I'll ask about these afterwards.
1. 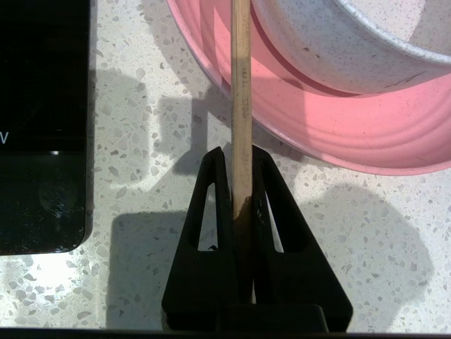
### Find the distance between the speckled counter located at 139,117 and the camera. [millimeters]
129 mm.

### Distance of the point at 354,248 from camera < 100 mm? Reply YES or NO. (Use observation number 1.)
NO.

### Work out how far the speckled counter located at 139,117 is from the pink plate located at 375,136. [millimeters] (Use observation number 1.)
108 mm.

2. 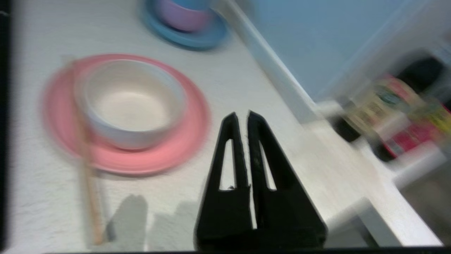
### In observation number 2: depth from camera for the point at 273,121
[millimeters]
413 mm.

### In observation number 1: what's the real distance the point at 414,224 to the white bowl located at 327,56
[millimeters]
97 mm.

